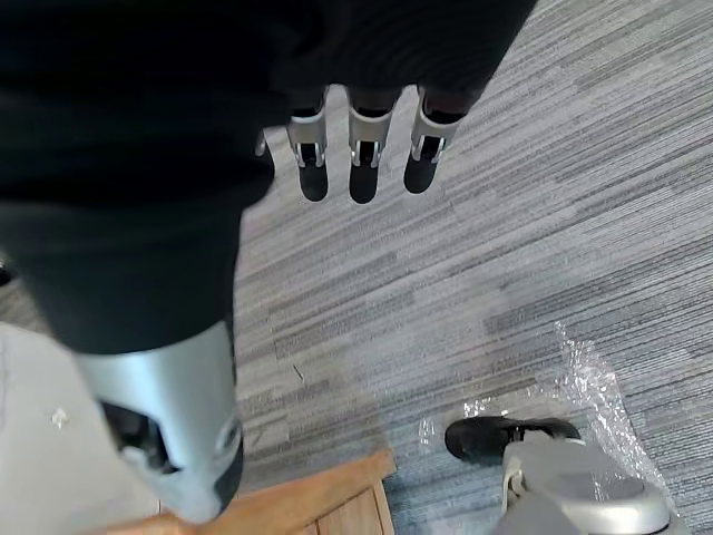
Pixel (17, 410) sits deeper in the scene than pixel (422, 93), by forty-eight centimetres.
